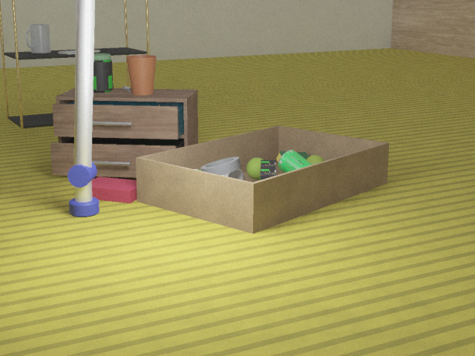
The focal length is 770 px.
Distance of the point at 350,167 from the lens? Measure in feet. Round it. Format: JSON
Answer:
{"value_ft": 7}
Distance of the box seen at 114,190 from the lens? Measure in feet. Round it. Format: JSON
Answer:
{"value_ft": 7}
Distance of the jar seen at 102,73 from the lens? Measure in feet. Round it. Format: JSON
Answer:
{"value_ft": 8}
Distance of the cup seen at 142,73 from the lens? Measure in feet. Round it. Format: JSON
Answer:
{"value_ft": 8}
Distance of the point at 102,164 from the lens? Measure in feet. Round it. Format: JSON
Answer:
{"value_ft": 7}
